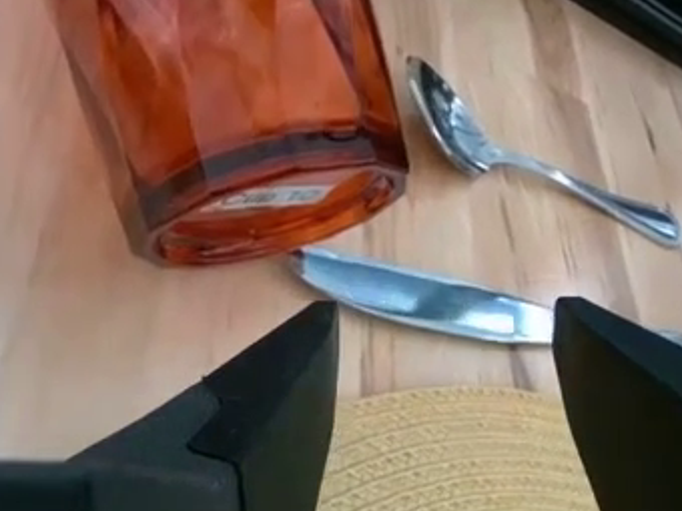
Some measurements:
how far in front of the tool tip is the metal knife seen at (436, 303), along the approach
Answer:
3.6 inches
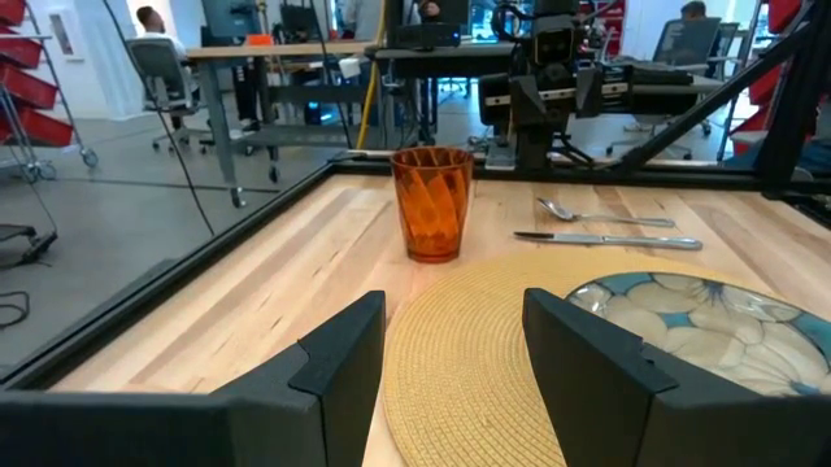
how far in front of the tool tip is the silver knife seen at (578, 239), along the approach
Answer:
15.0 inches
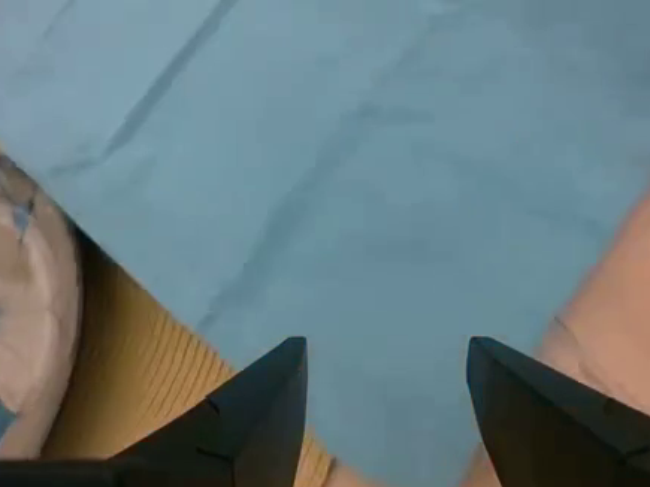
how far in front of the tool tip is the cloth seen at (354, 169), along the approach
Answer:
4.9 inches
